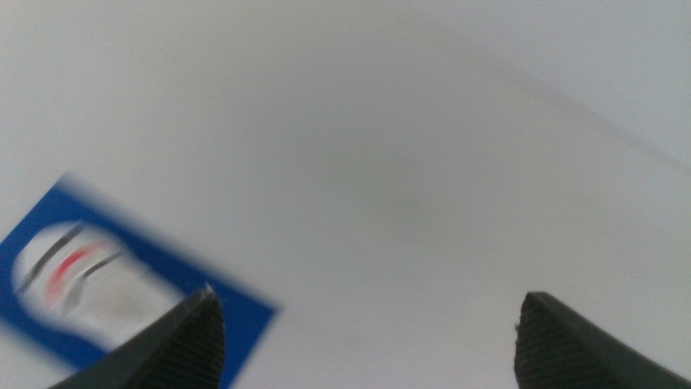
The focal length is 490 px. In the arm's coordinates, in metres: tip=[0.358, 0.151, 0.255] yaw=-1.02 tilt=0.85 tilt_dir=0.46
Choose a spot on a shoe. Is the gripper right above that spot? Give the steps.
Shoe: pixel (81, 284)
Going straight down, the gripper lands: below the picture
Offset right in the picture ≈ -0.159 m
Offset up in the picture ≈ 0.070 m
Picture right, in the arm's axes = (cos(yaw), sin(yaw)) = (cos(-1.02), sin(-1.02)) = (0.523, -0.852)
Picture up, in the arm's axes = (-sin(yaw), cos(yaw)) = (0.852, 0.523)
Move = offset right · picture right + offset up · picture up = -0.159 · (0.523, -0.852) + 0.070 · (0.852, 0.523) = (-0.024, 0.172) m
New position = tip + move = (0.358, 0.151) + (-0.024, 0.172) = (0.334, 0.323) m
Length of the move = √((-0.024)² + 0.172²) = 0.174 m
Lined up (within 0.02 m)? 0.174 ≥ 0.02, so no
